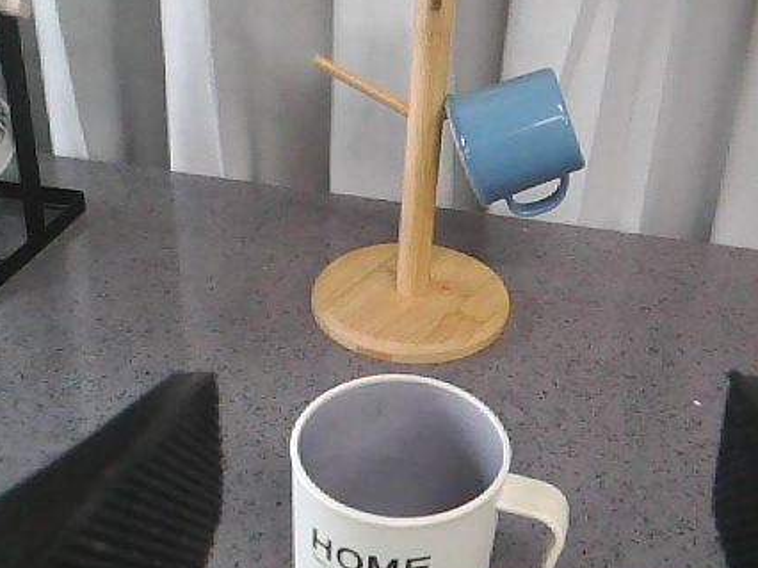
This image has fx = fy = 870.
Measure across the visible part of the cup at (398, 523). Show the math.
Actual size ≈ 10.2 cm
Endpoints: (294, 527), (567, 518)
Size in pixels = √((567 - 294)² + (527 - 518)²) = 273 px
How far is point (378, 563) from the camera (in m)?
0.311
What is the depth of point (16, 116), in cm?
58.0
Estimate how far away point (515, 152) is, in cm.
51.6
